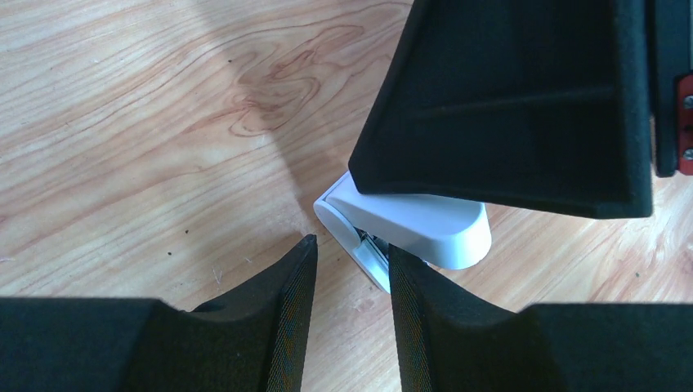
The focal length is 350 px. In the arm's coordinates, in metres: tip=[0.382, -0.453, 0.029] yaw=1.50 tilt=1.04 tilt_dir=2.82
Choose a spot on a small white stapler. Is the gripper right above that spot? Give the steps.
Small white stapler: at (434, 226)
Where the gripper would land: (351, 243)
Gap right in the picture ≈ 0.006 m
Gap up in the picture ≈ 0.005 m
Picture right, in the arm's axes = (cos(yaw), sin(yaw)) = (cos(1.50), sin(1.50)) = (0.071, 0.997)
Picture up, in the arm's axes = (-sin(yaw), cos(yaw)) = (-0.997, 0.071)
Move = gap right × picture right + gap up × picture up = 0.006 × (0.071, 0.997) + 0.005 × (-0.997, 0.071) = (-0.005, 0.006) m
Goal = tip + move = (0.382, -0.453) + (-0.005, 0.006) = (0.377, -0.447) m
Distance to move = √((-0.005)² + 0.006²) = 0.008 m
Lined up (within 0.02 m)? 0.008 < 0.02, so yes
